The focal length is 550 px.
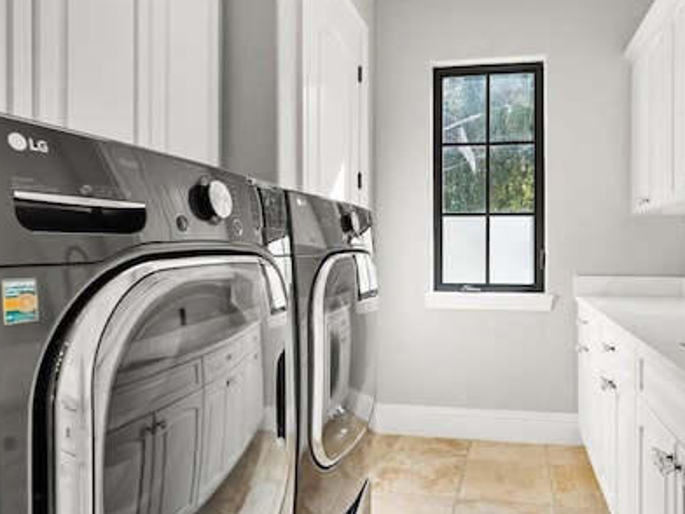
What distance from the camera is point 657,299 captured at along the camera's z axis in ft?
8.62

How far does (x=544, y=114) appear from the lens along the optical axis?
3086 mm

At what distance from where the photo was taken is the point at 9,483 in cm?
60

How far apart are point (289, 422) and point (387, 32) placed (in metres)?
2.79

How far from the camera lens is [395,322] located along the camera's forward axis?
3.35 metres

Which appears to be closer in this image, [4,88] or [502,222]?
[4,88]

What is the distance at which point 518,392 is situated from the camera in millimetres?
3134

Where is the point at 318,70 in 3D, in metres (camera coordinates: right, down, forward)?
(-0.09, -0.81, 2.42)

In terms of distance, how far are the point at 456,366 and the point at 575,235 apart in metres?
1.05

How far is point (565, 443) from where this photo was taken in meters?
3.02

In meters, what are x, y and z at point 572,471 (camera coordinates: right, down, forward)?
(1.17, 1.09, 2.65)

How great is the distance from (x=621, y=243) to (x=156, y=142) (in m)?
2.46

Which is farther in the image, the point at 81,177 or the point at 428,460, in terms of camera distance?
the point at 428,460

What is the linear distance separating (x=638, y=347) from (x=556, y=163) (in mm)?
1710

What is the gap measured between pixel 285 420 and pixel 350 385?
1.49ft

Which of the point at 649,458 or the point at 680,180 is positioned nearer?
the point at 649,458

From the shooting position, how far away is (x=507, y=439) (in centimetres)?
313

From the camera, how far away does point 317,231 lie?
54.5 inches

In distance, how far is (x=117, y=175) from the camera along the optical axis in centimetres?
74

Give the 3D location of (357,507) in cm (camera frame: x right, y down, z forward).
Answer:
(5, 77, 171)

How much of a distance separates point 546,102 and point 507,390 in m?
1.72

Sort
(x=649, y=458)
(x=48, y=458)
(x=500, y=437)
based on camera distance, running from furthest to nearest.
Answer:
(x=500, y=437) → (x=649, y=458) → (x=48, y=458)

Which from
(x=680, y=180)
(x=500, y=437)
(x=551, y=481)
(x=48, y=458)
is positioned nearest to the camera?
(x=48, y=458)
